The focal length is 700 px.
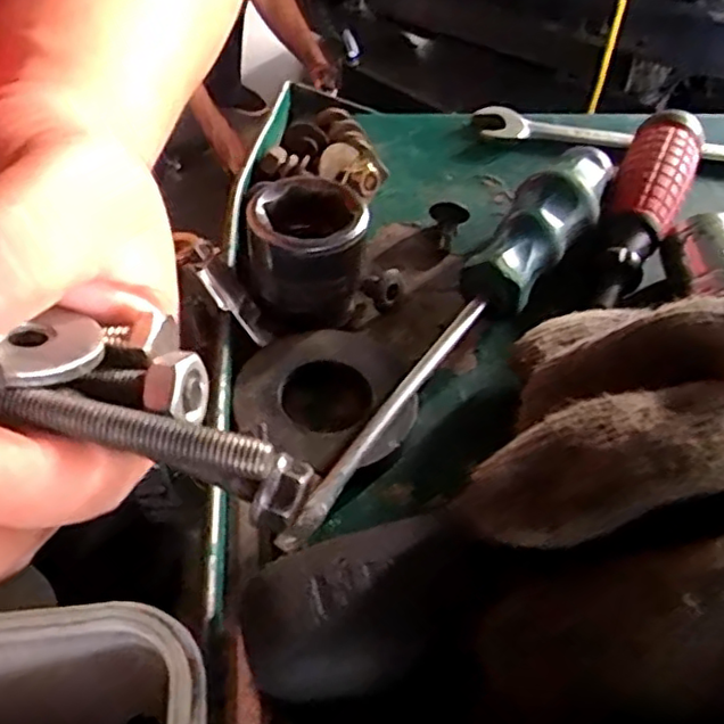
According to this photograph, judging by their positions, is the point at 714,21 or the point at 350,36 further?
the point at 350,36

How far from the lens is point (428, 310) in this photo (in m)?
0.230

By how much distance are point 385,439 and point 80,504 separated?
7.6 centimetres

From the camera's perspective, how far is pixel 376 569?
141 millimetres

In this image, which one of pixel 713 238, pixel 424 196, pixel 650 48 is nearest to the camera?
pixel 713 238

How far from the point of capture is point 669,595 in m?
0.121

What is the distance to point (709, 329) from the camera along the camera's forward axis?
0.154 metres

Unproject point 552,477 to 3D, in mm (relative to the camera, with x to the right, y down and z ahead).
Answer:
(37, 22, 136)

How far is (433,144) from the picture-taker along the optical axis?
11.48 inches

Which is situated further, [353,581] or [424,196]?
[424,196]

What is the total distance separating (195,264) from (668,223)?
154 mm

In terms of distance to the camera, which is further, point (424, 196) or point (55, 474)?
point (424, 196)

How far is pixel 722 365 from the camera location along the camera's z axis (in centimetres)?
14.9

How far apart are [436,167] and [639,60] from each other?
3.998 ft

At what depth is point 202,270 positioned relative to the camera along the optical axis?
0.640 ft

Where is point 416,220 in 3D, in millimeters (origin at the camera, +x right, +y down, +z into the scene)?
(20, -53, 261)

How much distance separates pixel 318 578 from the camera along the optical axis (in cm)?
14.0

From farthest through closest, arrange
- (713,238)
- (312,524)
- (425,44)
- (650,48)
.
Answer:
(425,44)
(650,48)
(713,238)
(312,524)

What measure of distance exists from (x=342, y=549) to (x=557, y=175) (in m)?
0.151

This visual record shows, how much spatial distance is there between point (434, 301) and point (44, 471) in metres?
0.139

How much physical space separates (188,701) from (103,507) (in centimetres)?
4.2

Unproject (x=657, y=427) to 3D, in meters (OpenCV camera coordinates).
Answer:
(0.056, 0.012, 0.133)

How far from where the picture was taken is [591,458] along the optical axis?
0.442ft
